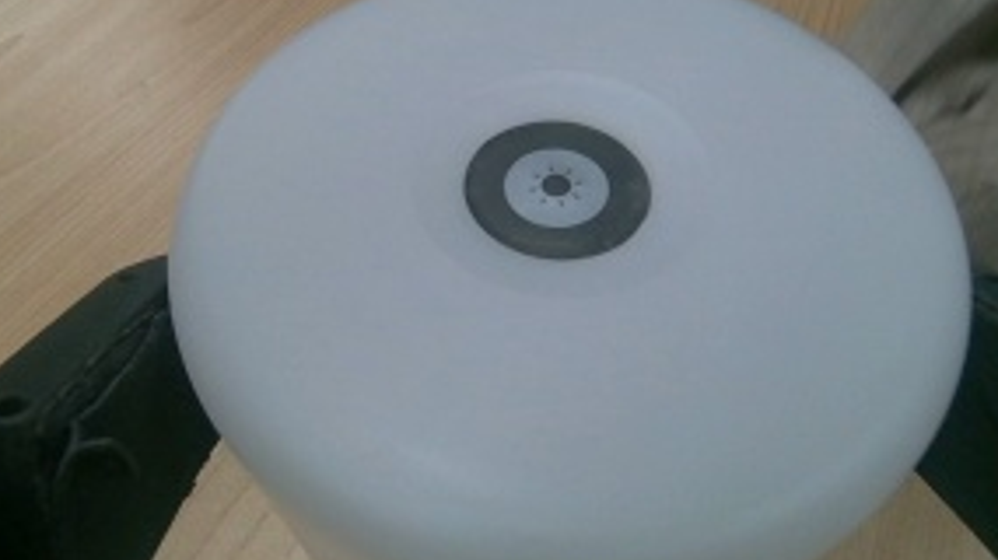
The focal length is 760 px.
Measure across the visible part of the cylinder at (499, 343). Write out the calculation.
Real size ~ 6.8 cm
Endpoints: (275, 505), (866, 80)
Size in pixels = sqrt((866 - 275)**2 + (505 - 80)**2) = 728 px
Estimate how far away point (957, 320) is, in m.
0.062
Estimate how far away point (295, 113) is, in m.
0.075
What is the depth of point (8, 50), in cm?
28.1
